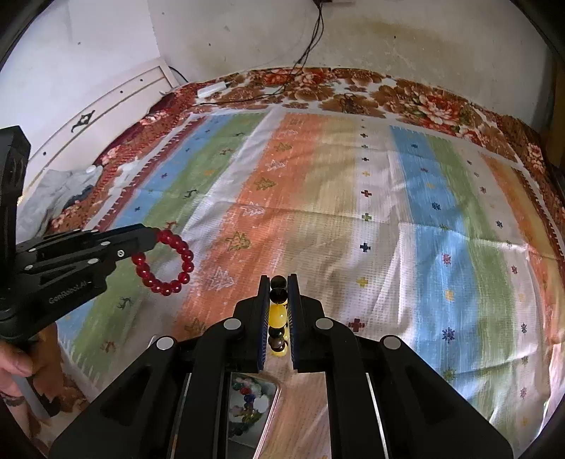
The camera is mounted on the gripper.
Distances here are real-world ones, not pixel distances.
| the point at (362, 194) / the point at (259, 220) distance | 188 millimeters |
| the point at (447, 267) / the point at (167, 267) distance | 438 millimeters |
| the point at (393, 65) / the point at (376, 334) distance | 984 millimeters |
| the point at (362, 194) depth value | 365 millimeters |
